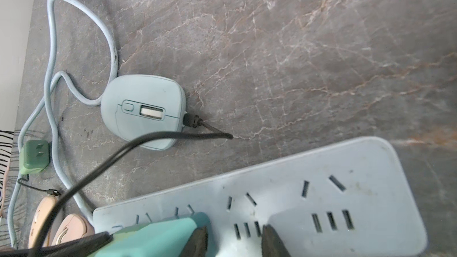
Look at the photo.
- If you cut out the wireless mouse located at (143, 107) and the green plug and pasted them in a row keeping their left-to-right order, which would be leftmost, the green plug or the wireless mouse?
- The green plug
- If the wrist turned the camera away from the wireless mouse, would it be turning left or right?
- Right
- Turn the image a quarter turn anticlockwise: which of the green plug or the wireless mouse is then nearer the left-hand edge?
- The wireless mouse
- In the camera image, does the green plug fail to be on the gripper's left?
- No
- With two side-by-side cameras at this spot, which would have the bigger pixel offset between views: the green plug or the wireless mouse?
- The wireless mouse
